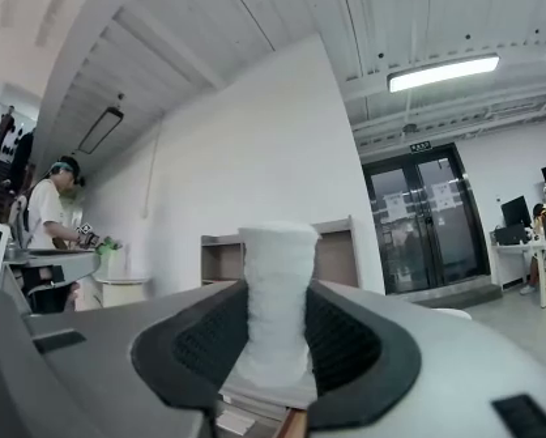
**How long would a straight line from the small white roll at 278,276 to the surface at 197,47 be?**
Roughly 6.7 ft in a straight line.

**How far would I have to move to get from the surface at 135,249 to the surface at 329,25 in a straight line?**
They're about 9.2 ft apart.

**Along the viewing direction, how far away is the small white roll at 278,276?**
Estimated at 0.3 ft.

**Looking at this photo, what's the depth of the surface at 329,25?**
I'd estimate 3.7 ft.

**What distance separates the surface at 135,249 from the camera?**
That's 6.0 ft.

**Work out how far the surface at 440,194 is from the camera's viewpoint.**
Roughly 9.4 ft.

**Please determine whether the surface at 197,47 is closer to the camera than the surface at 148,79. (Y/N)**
Y.

